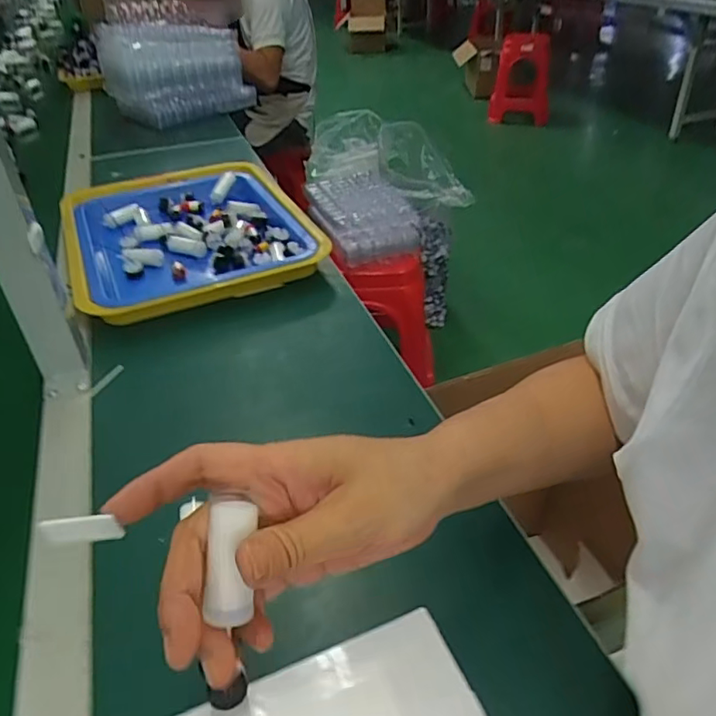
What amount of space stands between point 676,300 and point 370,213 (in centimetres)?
96.2

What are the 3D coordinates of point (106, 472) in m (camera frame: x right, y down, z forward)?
(-0.224, 0.102, 0.513)

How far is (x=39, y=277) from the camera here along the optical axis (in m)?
0.509

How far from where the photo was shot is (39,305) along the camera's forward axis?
52.8 cm

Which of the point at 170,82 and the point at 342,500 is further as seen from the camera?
the point at 170,82

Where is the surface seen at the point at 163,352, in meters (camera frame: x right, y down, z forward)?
(-0.201, -0.006, 0.594)

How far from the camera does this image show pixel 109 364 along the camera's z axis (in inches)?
22.73

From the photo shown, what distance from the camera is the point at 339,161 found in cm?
224.6

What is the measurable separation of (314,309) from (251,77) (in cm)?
128.5

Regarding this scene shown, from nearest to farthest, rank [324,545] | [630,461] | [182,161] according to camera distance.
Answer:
[324,545] < [630,461] < [182,161]

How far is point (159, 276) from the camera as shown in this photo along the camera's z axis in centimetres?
70.7

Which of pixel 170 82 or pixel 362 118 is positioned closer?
pixel 170 82

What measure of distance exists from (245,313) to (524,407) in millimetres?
397

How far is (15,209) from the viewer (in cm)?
47.7

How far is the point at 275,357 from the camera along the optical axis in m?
0.578

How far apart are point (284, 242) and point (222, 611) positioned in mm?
538

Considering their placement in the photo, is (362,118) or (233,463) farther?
(362,118)

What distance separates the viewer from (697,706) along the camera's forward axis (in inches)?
9.03

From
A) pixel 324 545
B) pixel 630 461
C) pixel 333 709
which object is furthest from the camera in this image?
pixel 333 709

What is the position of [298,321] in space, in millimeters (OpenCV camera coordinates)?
(-65, -40, 630)

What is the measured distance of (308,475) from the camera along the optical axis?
0.822 ft

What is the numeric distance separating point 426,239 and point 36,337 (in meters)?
1.277

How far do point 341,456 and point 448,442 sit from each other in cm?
5.9
